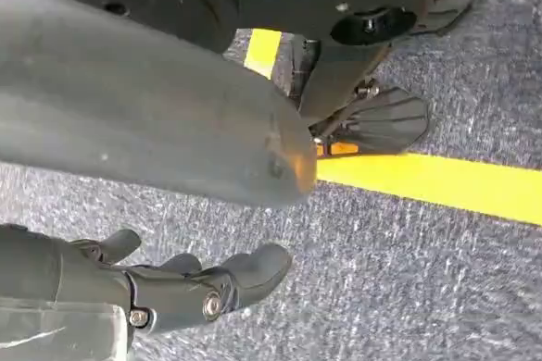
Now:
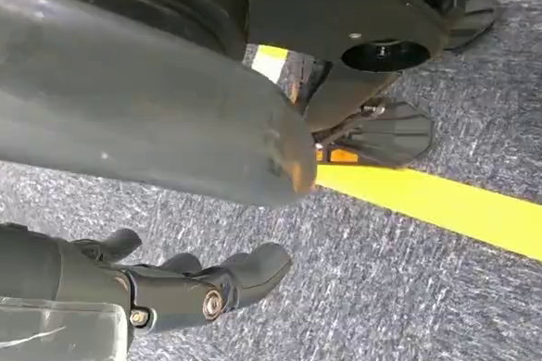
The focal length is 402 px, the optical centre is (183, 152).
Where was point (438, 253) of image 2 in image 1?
[452, 233]
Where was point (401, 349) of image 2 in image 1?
[428, 336]
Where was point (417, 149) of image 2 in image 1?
[416, 132]
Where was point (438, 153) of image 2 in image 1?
[437, 133]
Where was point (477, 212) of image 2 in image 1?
[484, 187]
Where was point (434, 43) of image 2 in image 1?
[420, 5]
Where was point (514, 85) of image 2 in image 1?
[502, 58]
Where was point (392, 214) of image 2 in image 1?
[399, 200]
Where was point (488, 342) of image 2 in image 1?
[516, 317]
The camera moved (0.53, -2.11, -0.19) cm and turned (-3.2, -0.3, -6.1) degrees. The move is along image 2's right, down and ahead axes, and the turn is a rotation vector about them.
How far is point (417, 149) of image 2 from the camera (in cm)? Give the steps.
Same point in image 1: (416, 132)
Lens distortion: small
With the camera's turn undone = (416, 132) rotated by (3.2, 0.3, 6.1) degrees = (421, 135)
Disparity in y = 135 − 149 = -14 px
Pixels from centre = 135 − 152 = -17 px
Depth = (focal length × move down − pixels from centre × move ahead) ÷ disparity = (402 × (-2.11) − (-17) × (-0.19)) ÷ (-14) = (-848.22 − 3.23) ÷ (-14) = -851.45 ÷ (-14) = 60.8 cm
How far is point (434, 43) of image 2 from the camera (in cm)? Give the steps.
Same point in image 1: (420, 5)
Lens distortion: small
With the camera's turn undone = (420, 5) rotated by (3.2, 0.3, 6.1) degrees = (444, 6)
Disparity in y = 6 − 43 = -37 px
Pixels from centre = 6 − 152 = -146 px
Depth = (focal length × move down − pixels from centre × move ahead) ÷ disparity = (402 × (-2.11) − (-146) × (-0.19)) ÷ (-37) = (-848.22 − 27.74) ÷ (-37) = -875.96 ÷ (-37) = 23.7 cm
